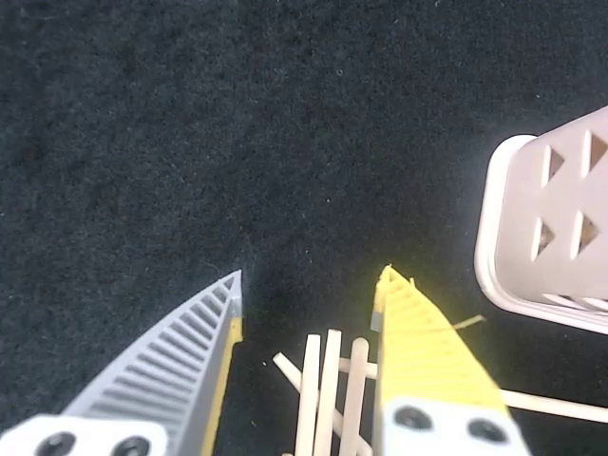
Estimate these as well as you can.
The actual distance between point (173, 132) and point (250, 122) is close to 2.8 centimeters.
The image puts point (195, 213) at a depth of 15.1 centimeters.
A string stretched from point (205, 30) to point (600, 358) would measure 20.4 centimeters.
